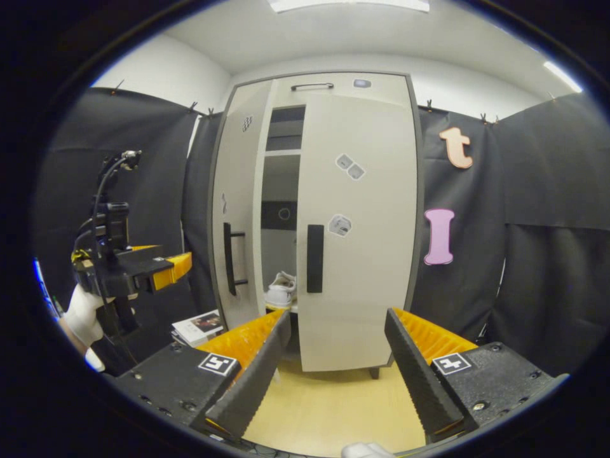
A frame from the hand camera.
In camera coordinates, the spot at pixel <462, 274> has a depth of 84 centimeters.
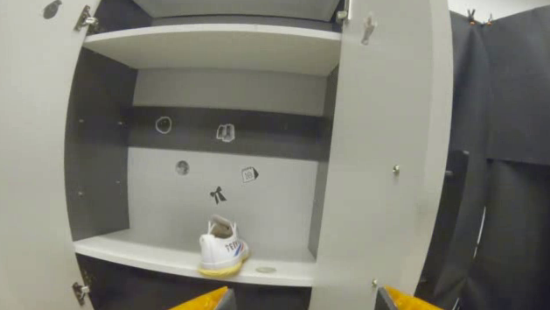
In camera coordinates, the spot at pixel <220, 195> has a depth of 70 centimeters.
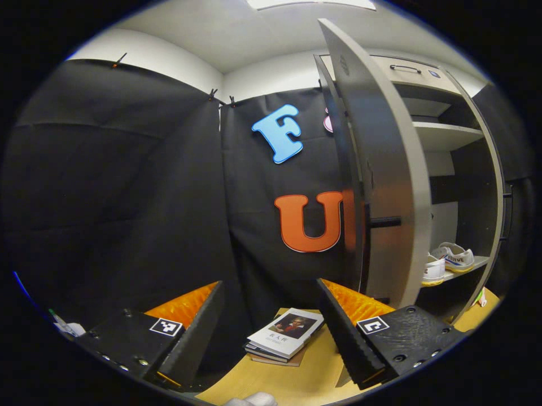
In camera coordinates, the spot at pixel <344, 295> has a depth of 11 centimeters.
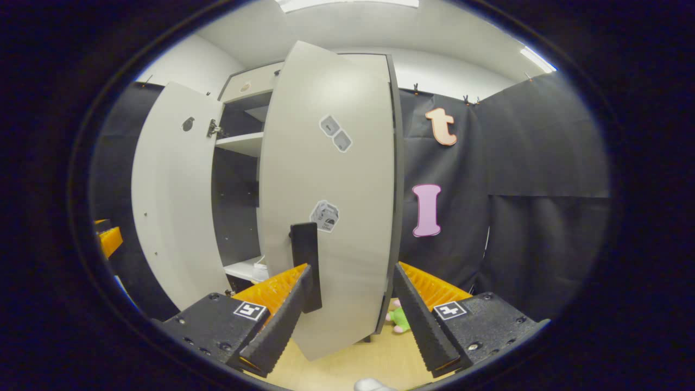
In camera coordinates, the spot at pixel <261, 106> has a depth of 45 centimeters.
